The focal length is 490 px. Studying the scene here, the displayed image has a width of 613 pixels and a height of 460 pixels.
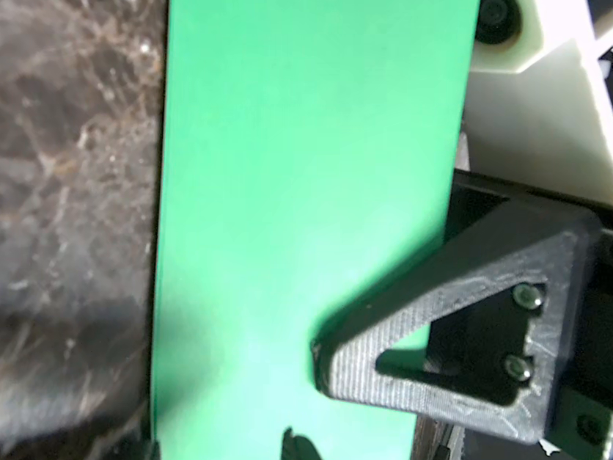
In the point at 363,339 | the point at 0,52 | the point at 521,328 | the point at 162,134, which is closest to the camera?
the point at 0,52

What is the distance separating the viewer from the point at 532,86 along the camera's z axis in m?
0.145

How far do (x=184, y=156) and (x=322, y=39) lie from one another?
0.036m

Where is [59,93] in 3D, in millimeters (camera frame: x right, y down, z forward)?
(-33, -17, 60)

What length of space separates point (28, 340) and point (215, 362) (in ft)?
0.152

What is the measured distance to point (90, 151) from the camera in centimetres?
6.7

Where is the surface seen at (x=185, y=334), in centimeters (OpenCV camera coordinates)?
(-2.5, 1.9, 9.8)

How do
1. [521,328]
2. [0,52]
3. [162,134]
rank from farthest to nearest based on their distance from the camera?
[521,328] > [162,134] > [0,52]

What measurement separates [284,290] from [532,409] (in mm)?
74

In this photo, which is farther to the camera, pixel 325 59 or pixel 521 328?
pixel 521 328

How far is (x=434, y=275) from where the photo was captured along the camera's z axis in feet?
0.412

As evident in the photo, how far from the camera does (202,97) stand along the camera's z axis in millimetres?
86

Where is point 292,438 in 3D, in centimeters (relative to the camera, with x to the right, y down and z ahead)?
(-0.4, 3.6, 9.8)

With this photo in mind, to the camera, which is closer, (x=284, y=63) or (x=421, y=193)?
(x=284, y=63)

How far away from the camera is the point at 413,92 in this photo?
0.372ft

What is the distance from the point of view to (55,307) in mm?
66

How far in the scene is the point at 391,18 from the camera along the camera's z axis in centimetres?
10.5

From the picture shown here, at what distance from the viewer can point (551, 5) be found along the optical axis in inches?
4.93

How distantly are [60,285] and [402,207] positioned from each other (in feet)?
0.261

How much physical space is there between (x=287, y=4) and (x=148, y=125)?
3.6cm

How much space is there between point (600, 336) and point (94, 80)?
137 millimetres

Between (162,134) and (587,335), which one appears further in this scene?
(587,335)

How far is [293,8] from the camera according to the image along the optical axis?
0.303 feet
